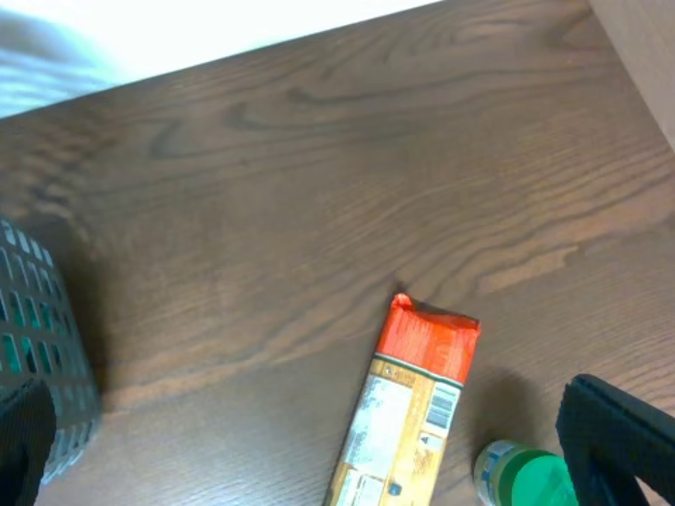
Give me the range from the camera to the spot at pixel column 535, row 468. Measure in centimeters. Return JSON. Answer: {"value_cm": 35.8}
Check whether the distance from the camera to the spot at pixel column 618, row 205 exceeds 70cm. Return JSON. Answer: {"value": false}
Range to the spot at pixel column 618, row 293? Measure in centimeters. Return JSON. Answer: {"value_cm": 48.4}
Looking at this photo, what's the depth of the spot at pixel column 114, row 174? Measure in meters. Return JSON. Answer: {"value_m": 0.481}
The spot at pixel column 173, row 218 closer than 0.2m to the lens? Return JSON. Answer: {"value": false}
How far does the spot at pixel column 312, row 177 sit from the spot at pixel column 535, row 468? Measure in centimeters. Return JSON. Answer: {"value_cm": 33.4}
